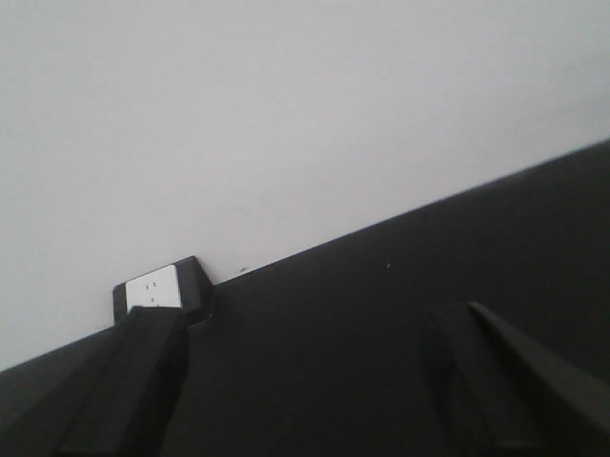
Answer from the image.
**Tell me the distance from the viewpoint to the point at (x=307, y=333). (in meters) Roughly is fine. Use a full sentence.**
From where the picture was taken, the point at (x=307, y=333) is about 0.59 m away.

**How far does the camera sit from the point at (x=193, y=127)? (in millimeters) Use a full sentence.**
The range from the camera to the point at (x=193, y=127) is 696 mm.

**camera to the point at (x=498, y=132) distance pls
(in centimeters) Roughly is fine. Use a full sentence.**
From where the picture was taken, the point at (x=498, y=132) is about 73 cm away.

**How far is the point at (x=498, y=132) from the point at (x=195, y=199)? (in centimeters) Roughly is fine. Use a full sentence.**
The actual distance between the point at (x=498, y=132) and the point at (x=195, y=199) is close to 48 cm.

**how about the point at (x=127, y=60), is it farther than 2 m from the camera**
no

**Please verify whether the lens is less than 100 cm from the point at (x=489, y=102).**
yes

